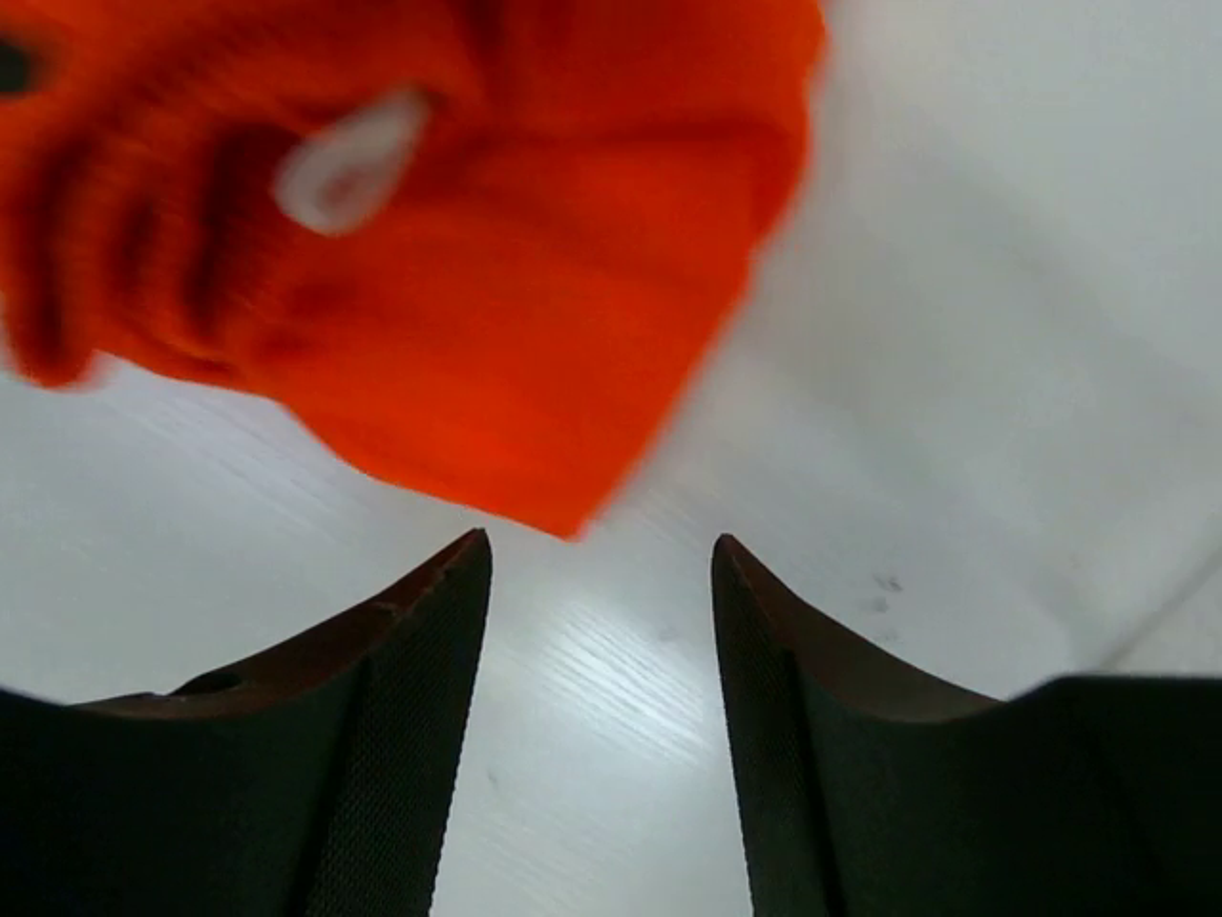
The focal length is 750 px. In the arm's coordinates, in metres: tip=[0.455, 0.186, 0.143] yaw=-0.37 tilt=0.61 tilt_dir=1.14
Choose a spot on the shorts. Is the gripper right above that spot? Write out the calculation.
Shorts: pixel (478, 287)
Going straight down, the gripper lands at: (600, 438)
Offset right in the image: about -0.036 m
Offset up in the image: about 0.047 m
Image right, in the arm's axes = (cos(yaw), sin(yaw)) = (cos(-0.37), sin(-0.37)) = (0.932, -0.362)
Image up, in the arm's axes = (-sin(yaw), cos(yaw)) = (0.362, 0.932)
Move = offset right * image right + offset up * image up = -0.036 * (0.932, -0.362) + 0.047 * (0.362, 0.932) = (-0.017, 0.057) m
Target = tip + move = (0.455, 0.186) + (-0.017, 0.057) = (0.438, 0.243) m
Distance to move = sqrt((-0.017)^2 + 0.057^2) = 0.059 m
Lined up (within 0.02 m)? 0.059 >= 0.02, so no
